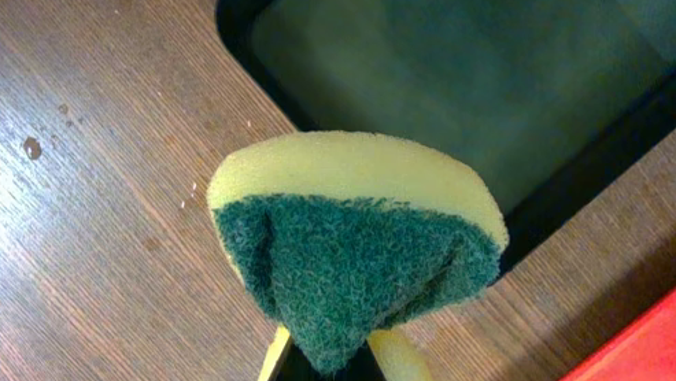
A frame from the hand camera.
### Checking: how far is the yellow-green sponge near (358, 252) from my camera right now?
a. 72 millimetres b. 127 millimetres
a

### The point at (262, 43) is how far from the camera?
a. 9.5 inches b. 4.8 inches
a

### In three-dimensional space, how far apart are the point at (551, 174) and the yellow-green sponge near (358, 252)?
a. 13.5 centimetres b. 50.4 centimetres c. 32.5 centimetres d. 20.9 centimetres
d

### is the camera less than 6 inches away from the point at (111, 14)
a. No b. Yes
a

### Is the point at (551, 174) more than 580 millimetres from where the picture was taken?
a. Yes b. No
b

